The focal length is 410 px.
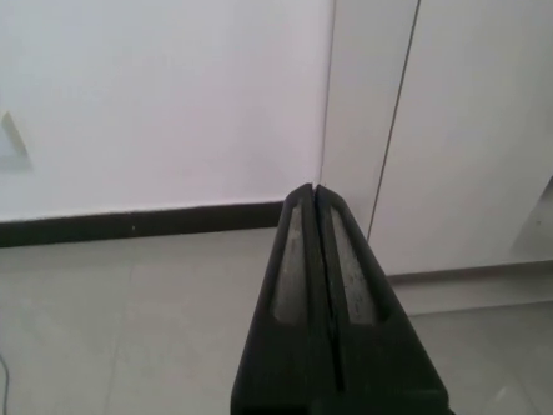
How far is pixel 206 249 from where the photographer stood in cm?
80.1

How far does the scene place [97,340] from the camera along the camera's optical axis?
26.24 inches

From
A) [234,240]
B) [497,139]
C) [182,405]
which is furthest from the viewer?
[234,240]

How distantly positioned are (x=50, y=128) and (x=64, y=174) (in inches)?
3.43

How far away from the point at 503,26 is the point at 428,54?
0.075 m

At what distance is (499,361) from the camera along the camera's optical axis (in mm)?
658

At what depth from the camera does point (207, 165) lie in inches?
28.93

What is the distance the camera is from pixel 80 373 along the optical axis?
2.060 feet

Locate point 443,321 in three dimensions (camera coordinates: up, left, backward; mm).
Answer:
(-203, -299, -711)

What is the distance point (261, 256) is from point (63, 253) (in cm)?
38.6

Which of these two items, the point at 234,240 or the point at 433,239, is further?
the point at 234,240

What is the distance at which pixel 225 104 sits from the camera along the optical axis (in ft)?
2.195

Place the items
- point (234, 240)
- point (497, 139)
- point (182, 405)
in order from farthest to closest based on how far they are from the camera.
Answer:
1. point (234, 240)
2. point (182, 405)
3. point (497, 139)

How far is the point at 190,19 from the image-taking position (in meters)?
0.584

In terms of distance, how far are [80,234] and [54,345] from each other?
210 millimetres

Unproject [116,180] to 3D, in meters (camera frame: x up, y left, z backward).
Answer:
(0.049, 0.286, -0.727)

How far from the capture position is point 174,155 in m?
0.712

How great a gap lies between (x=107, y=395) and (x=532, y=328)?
0.723m

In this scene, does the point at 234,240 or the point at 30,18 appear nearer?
the point at 30,18

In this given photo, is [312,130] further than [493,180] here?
Yes

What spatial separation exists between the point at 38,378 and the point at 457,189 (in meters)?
0.676

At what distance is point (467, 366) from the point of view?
65.1cm

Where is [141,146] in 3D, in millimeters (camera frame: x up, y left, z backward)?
(104, 230, -693)
